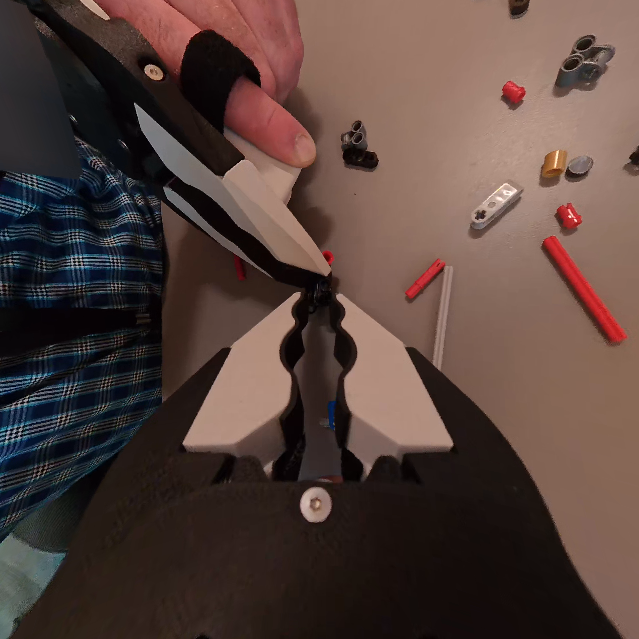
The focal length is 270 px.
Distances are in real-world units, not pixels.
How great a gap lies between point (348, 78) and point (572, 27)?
112 mm

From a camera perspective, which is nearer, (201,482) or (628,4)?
(201,482)

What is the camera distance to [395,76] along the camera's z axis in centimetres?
15.9

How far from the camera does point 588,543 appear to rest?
102 millimetres

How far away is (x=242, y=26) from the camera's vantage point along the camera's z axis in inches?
4.63

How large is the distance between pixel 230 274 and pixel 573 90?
21.3 cm

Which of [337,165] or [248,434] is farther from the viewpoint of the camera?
[337,165]

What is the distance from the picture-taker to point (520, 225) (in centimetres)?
12.3

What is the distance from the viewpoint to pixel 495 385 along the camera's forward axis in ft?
0.399

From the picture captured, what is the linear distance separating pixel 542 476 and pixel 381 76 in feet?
0.740

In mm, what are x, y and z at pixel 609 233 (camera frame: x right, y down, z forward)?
(117, -35, 108)

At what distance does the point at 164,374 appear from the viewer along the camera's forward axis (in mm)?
234

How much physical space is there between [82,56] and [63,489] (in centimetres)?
28.1

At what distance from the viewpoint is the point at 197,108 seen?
4.31 inches

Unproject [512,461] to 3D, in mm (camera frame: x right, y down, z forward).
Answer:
(44, 32, 61)

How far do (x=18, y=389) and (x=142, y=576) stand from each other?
20.9 centimetres

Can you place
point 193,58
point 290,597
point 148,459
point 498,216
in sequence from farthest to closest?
point 498,216, point 193,58, point 148,459, point 290,597

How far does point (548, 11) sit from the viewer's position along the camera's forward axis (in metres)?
0.125

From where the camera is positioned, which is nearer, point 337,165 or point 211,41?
point 211,41

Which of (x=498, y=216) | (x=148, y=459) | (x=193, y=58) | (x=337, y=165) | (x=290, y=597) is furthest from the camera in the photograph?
(x=337, y=165)

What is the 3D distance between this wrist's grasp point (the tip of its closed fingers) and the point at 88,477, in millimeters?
323

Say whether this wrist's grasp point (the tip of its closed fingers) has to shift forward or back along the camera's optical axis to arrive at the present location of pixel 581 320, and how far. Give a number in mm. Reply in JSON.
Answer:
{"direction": "back", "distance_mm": 43}

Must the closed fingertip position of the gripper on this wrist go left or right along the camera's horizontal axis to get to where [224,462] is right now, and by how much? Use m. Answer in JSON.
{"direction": "left", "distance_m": 0.022}

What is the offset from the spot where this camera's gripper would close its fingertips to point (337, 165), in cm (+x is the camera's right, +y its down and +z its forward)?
(1.1, -8.4, 2.0)

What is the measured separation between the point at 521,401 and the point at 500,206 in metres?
0.087

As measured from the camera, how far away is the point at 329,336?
16.3 cm

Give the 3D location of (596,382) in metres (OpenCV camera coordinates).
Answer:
(0.109, 0.025, 0.106)
